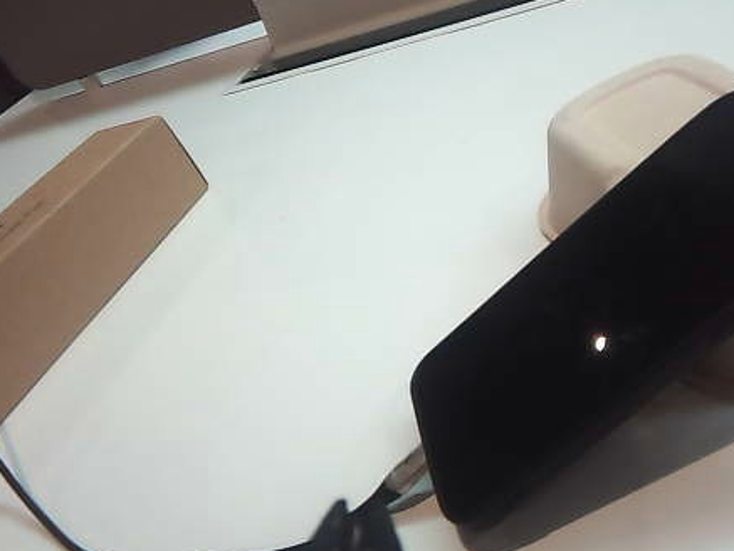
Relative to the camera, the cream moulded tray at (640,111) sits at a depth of 31.8 cm.
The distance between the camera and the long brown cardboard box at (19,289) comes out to 46.1 cm.
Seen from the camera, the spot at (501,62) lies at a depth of 55.2 cm.
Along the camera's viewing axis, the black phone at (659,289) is 22.5 cm out.
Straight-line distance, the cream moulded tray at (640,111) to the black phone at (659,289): 12.3 cm.
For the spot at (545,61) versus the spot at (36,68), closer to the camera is the spot at (545,61).
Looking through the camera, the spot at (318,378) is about 35.6 cm away.
